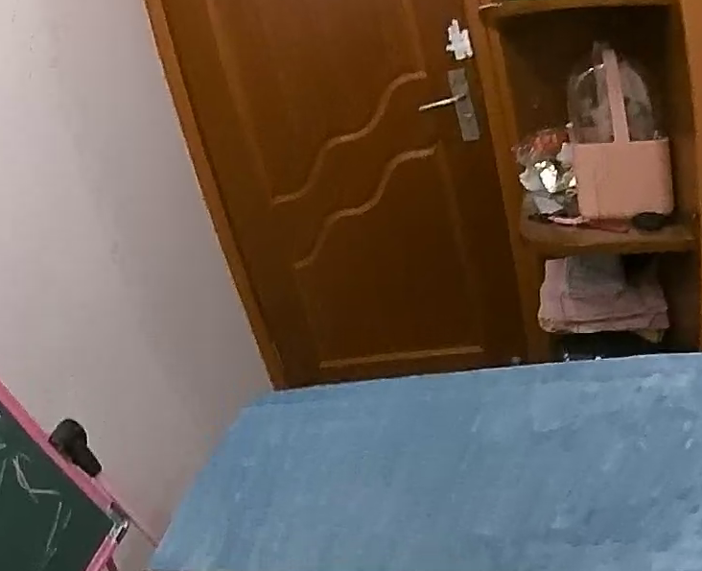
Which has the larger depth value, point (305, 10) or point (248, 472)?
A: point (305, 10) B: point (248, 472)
A: point (305, 10)
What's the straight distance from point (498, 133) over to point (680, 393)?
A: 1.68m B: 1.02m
B: 1.02m
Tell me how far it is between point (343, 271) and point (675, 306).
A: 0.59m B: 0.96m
B: 0.96m
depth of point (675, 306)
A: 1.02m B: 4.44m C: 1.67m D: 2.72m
A: 1.02m
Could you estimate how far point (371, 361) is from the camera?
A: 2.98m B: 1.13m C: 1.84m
C: 1.84m
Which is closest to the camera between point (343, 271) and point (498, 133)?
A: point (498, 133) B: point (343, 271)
A: point (498, 133)
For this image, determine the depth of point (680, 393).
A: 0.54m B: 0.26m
A: 0.54m
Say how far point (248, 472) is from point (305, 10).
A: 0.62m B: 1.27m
B: 1.27m
